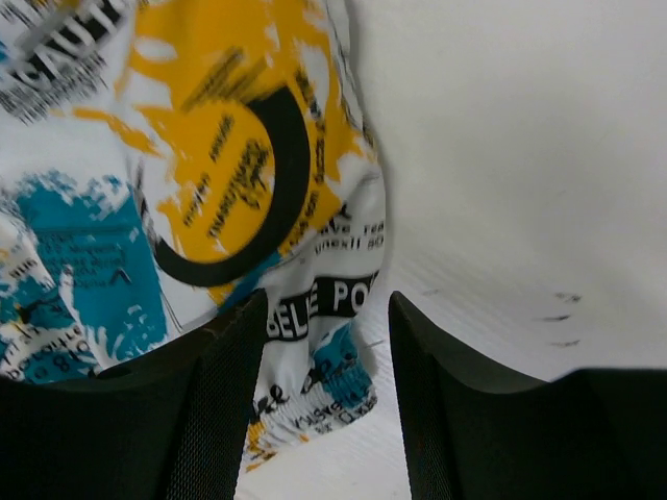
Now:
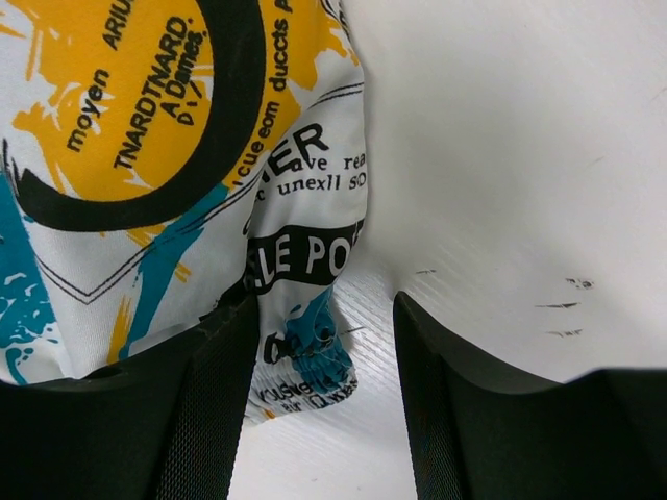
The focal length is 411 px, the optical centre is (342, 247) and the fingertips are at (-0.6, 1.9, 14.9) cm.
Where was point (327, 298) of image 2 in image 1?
[349, 328]
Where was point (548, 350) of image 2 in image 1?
[551, 360]
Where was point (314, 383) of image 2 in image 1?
[343, 400]
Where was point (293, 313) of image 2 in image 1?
[323, 340]
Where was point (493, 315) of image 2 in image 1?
[495, 329]
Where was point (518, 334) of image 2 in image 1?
[520, 346]
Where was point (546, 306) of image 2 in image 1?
[542, 320]
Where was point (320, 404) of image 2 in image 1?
[348, 420]
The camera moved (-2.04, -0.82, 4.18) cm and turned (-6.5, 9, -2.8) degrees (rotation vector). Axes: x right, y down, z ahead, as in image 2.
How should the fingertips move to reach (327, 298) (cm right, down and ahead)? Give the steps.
In image 1: (349, 328)
Lens distortion: small
With the camera's turn undone = (349, 328) rotated by (6.5, -9, 2.8) degrees = (282, 280)
Disparity in x = 282 - 327 = -45 px
Pixels from centre = 282 - 342 = -60 px
Depth = (focal length · move right - pixels from centre · move ahead) / disparity = (411 · (-2.04) - (-60) · 4.18) / (-45) = (-838.44 - (-250.8)) / (-45) = -587.64 / (-45) = 13.1 cm
Right of the camera = (x - centre x) · depth / focal length = (327 - 342) · 13.1 / 411 = -0.5 cm
Down from the camera = (y - centre y) · depth / focal length = (298 - 247) · 13.1 / 411 = 1.6 cm
From the fingertips = (right, down, depth) - fingertips = (-0.5, 1.6, 13.1) - (-0.6, 1.9, 14.9) = (0.1, -0.3, -1.8) cm
Is that point where the fingertips would close? maybe
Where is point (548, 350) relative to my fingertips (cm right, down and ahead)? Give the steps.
In image 1: (551, 360)
Lens distortion: small
With the camera's turn undone = (551, 360) rotated by (6.5, -9, 2.8) degrees = (467, 313)
Disparity in x = 467 - 548 = -81 px
Pixels from centre = 467 - 342 = 125 px
Depth = (focal length · move right - pixels from centre · move ahead) / disparity = (411 · (-2.04) - 125 · 4.18) / (-81) = (-838.44 - 522.5) / (-81) = -1360.94 / (-81) = 16.8 cm
Right of the camera = (x - centre x) · depth / focal length = (548 - 342) · 16.8 / 411 = 8.4 cm
Down from the camera = (y - centre y) · depth / focal length = (350 - 247) · 16.8 / 411 = 4.2 cm
From the fingertips = (right, down, depth) - fingertips = (8.4, 4.2, 16.8) - (-0.6, 1.9, 14.9) = (9.0, 2.3, 1.9) cm
Is that point where the fingertips would close? no
